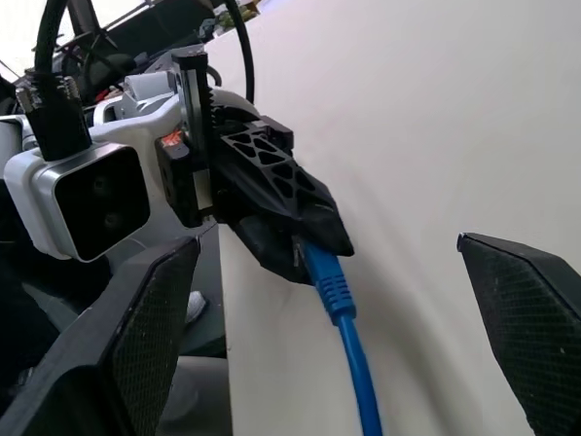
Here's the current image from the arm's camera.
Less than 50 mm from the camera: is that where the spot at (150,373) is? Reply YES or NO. NO
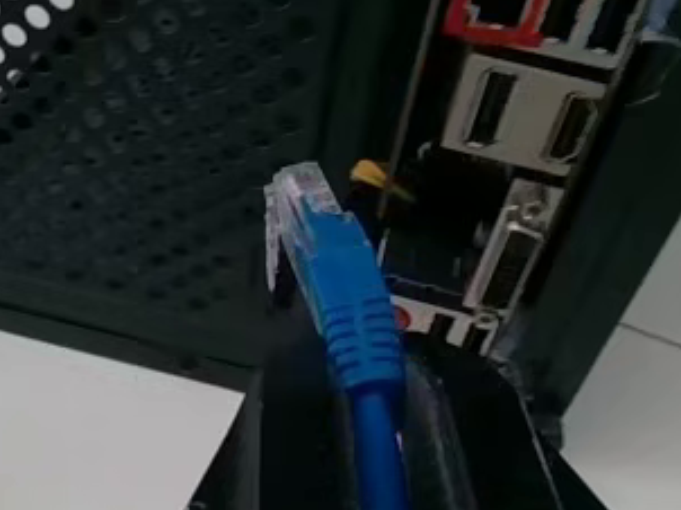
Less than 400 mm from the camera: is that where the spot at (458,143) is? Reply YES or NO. YES
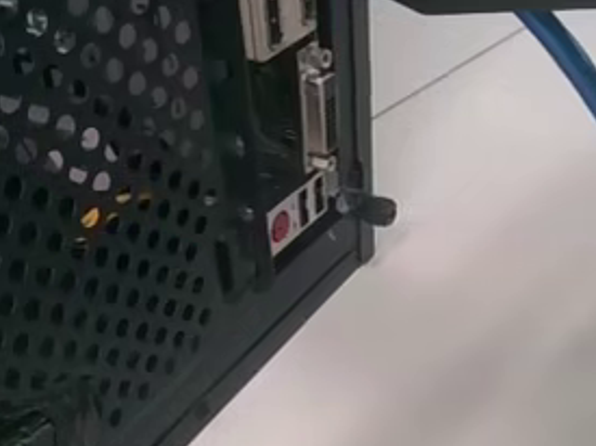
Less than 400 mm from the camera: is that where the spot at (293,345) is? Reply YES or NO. YES
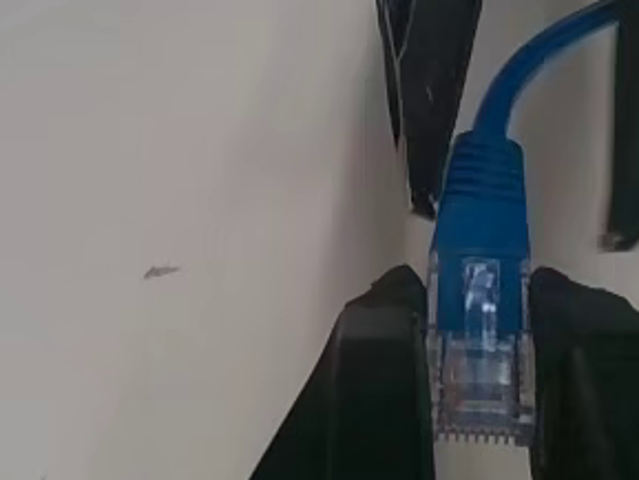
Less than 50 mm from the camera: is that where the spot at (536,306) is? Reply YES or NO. NO
